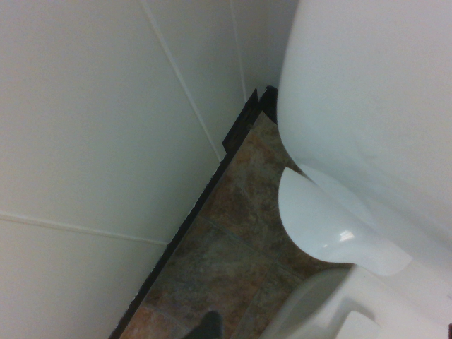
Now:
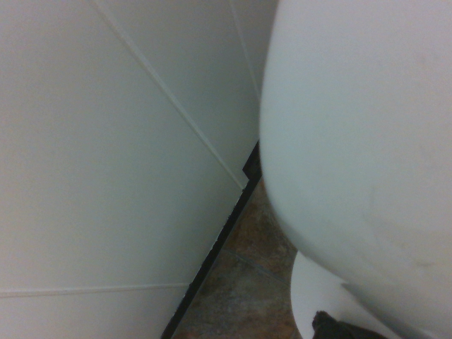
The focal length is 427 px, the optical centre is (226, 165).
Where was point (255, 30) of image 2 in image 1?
[245, 17]
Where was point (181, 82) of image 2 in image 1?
[183, 59]
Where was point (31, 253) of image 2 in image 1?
[59, 190]
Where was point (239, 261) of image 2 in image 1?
[212, 227]
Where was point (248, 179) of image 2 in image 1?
[225, 153]
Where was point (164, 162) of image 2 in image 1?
[163, 127]
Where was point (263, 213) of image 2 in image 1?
[236, 185]
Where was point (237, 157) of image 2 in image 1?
[219, 131]
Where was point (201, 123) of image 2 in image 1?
[194, 96]
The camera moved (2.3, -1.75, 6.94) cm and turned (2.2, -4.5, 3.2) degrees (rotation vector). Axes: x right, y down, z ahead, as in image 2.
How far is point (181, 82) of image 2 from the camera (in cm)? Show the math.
In image 1: (183, 59)
Lens distortion: small
Corrected for the turn = (183, 59) rotated by (-2.2, 4.5, -3.2) degrees = (212, 78)
Disparity in x = 212 - 181 = 31 px
Pixels from centre = 212 - 226 = -14 px
Depth = (focal length × move right - pixels from centre × move ahead) / disparity = (427 × 2.3 - (-14) × 6.94) / 31 = (982.1 - (-97.16)) / 31 = 1079.26 / 31 = 34.8 cm
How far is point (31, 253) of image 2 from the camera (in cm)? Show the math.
In image 1: (59, 190)
Lens distortion: small
Corrected for the turn = (59, 190) rotated by (-2.2, 4.5, -3.2) degrees = (98, 214)
Disparity in x = 98 - 31 = 67 px
Pixels from centre = 98 - 226 = -128 px
Depth = (focal length × move right - pixels from centre × move ahead) / disparity = (427 × 2.3 - (-128) × 6.94) / 67 = (982.1 - (-888.32)) / 67 = 1870.42 / 67 = 27.9 cm
